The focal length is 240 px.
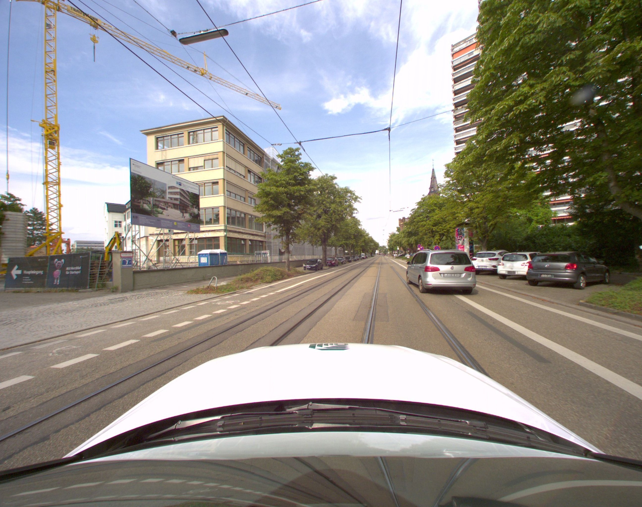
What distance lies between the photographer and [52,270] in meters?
13.1

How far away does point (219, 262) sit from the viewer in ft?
66.6

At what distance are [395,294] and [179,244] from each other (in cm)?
4296

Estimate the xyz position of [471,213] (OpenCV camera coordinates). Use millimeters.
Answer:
(12279, -3179, 20125)

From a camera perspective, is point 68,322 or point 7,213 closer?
point 68,322

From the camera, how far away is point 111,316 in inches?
290

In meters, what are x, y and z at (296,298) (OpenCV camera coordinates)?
(-1.08, 1.68, 8.78)

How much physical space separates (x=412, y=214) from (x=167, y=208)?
3318 cm

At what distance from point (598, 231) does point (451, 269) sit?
12.2 meters

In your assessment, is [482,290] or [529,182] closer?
[482,290]

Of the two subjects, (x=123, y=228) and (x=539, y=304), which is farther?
(x=123, y=228)

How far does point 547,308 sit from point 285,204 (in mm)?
18185

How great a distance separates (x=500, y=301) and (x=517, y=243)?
68.6 ft

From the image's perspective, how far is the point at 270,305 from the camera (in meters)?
7.85

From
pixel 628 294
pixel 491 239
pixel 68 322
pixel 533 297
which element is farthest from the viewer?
pixel 491 239

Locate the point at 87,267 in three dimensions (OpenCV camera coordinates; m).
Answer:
(-12.13, 0.79, 12.23)

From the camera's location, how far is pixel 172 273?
14452mm

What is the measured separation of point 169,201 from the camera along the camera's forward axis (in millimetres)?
15018

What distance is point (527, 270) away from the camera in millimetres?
10468

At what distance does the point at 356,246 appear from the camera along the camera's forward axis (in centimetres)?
7476

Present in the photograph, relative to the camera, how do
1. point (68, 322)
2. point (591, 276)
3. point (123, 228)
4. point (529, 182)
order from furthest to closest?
point (123, 228), point (529, 182), point (591, 276), point (68, 322)

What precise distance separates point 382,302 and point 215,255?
1654 centimetres

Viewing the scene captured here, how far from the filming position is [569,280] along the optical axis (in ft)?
30.1
